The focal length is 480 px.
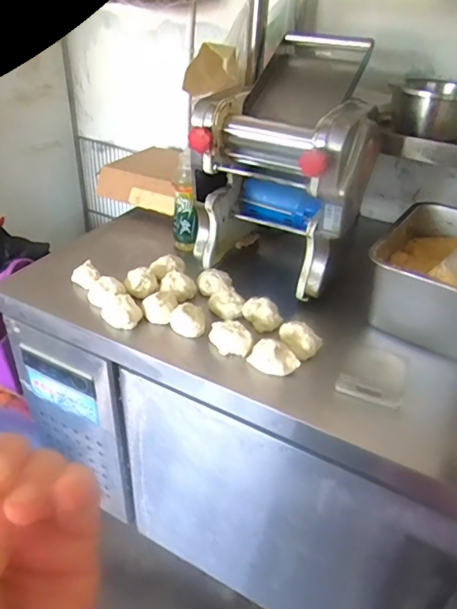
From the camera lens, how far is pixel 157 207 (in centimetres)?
126.0

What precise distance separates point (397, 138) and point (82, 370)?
32.00 inches

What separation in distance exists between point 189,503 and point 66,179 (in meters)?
1.21

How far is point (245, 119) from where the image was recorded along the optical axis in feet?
2.87

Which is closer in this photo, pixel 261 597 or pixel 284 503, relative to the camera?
pixel 284 503

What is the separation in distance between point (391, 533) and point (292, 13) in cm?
109.8

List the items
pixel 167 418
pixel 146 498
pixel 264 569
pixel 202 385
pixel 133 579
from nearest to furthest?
pixel 202 385 < pixel 167 418 < pixel 264 569 < pixel 146 498 < pixel 133 579

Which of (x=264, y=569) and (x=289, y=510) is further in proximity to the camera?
(x=264, y=569)

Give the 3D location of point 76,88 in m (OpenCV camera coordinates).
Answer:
(-0.510, -0.725, 1.613)

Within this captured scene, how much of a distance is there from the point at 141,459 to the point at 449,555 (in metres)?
0.60

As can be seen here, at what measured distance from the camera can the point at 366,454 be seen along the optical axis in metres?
0.72

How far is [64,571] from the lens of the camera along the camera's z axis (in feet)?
0.63

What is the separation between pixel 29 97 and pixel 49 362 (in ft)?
2.89

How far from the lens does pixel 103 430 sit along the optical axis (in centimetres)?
105.7

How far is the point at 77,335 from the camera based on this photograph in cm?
90.7

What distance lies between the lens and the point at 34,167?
1568mm

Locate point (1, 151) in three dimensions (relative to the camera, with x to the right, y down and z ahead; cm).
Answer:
(-68.6, -46.4, 145.6)

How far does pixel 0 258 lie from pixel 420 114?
47.21 inches

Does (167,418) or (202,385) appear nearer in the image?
(202,385)

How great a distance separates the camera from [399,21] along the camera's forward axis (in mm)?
1110

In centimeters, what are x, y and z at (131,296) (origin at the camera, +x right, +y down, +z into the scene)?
(-19.3, -1.6, 95.3)

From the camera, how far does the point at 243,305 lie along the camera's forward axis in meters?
0.92

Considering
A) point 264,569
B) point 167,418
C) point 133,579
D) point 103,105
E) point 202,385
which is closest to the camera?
point 202,385
